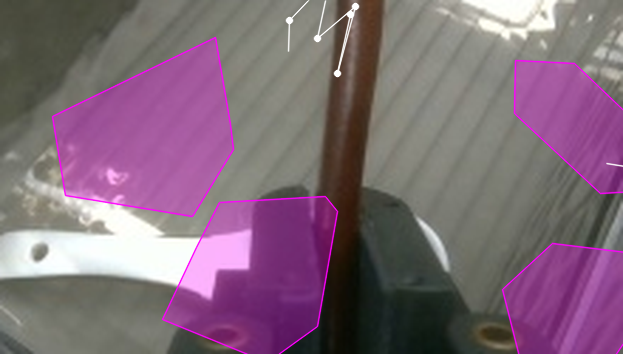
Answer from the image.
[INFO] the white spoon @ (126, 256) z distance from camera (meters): 0.17
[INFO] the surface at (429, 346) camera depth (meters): 0.07
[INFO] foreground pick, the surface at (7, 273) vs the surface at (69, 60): surface at (7, 273)
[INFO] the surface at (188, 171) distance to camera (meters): 0.21
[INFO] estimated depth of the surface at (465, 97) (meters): 0.23
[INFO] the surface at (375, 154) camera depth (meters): 0.21
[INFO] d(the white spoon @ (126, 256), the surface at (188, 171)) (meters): 0.04
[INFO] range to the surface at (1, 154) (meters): 0.20
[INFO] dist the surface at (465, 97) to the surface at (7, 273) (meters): 0.17
